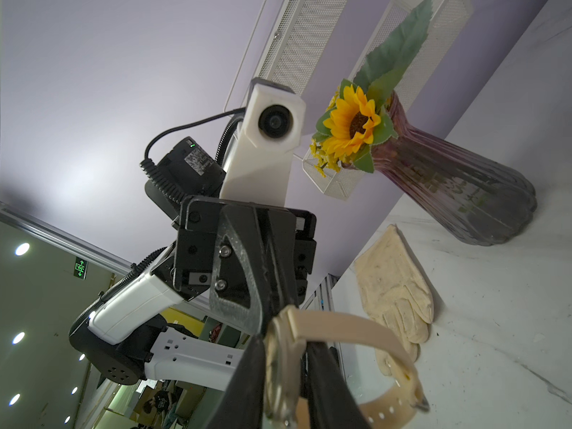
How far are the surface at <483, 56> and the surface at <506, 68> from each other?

Approximately 2.4 inches.

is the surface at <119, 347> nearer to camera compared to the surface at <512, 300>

No.

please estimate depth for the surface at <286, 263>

Approximately 4.9 inches.

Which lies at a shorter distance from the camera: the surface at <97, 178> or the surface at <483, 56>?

The surface at <483, 56>.

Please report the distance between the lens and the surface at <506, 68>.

Approximately 16.6 inches.

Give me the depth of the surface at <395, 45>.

Approximately 9.2 inches.

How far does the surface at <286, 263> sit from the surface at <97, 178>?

Approximately 28.3 inches.

